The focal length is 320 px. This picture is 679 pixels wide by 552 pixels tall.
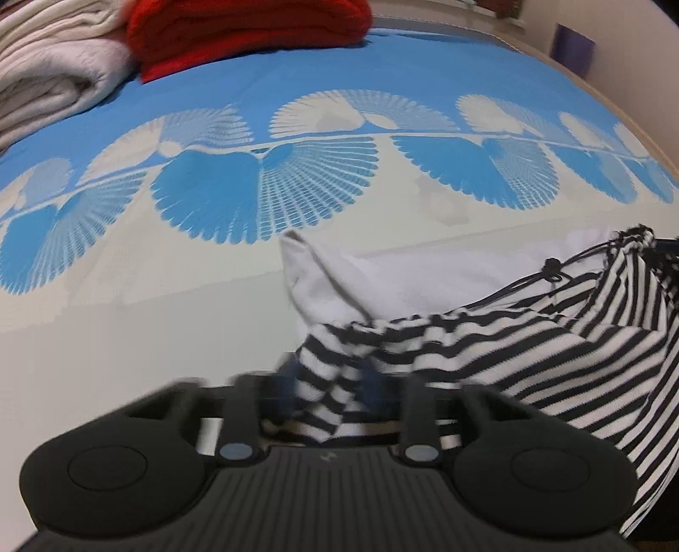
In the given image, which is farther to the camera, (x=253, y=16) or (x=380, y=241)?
(x=253, y=16)

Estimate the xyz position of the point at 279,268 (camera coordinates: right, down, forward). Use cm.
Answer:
(-3.8, -1.0, 23.8)

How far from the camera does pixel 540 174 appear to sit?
33.7cm

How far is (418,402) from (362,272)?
13.8cm

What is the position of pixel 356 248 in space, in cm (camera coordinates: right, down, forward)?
(2.0, -2.6, 24.7)

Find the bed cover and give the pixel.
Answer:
[296, 182]

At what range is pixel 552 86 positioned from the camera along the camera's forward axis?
0.635m

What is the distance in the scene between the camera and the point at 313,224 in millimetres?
263

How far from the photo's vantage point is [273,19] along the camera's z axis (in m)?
0.477

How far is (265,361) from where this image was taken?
0.200 m

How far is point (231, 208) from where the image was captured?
0.274 metres

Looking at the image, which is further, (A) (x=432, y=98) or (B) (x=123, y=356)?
(A) (x=432, y=98)

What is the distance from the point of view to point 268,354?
0.202m

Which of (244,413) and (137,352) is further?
(137,352)

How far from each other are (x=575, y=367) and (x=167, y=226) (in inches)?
13.60

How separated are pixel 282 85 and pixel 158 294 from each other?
393 millimetres

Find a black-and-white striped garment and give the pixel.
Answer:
(530,347)

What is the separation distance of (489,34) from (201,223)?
4.936ft

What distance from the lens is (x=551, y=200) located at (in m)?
0.307
